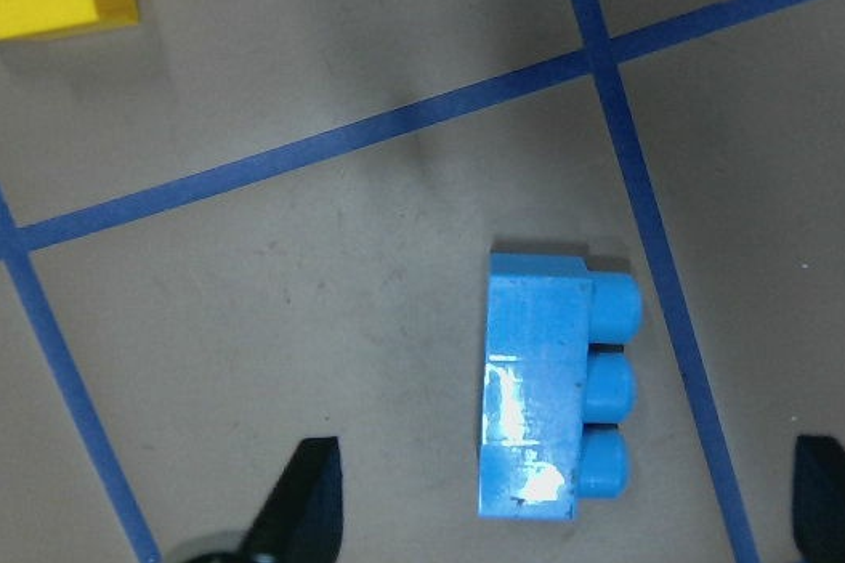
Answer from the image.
Q1. Find the true width of the light-blue block. Report lengths in cm.
A1. 5.7

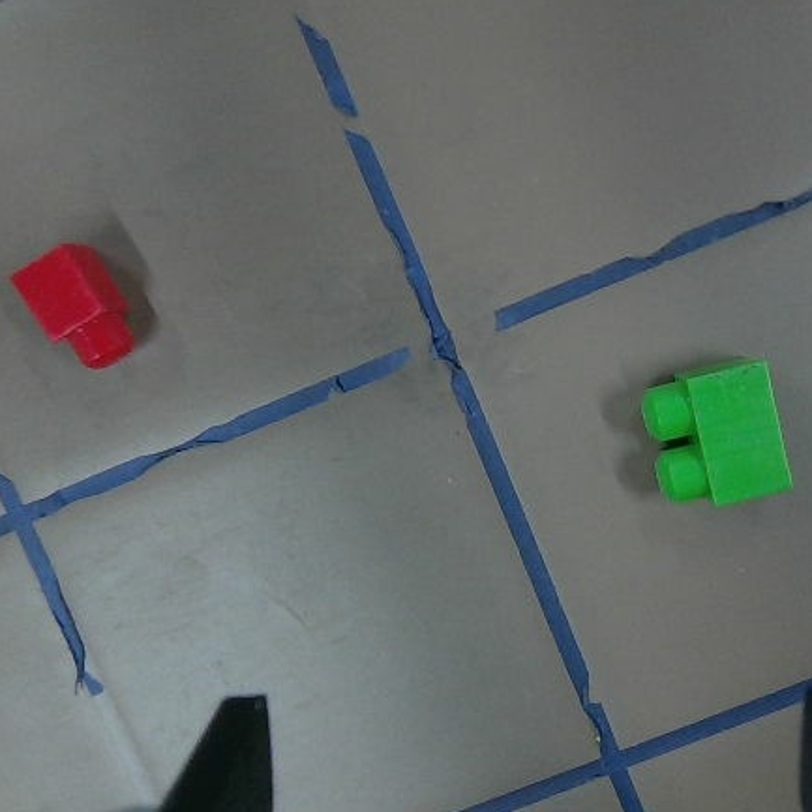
Q2. Find the true width of the red block. Report lengths in cm.
A2. 3.8

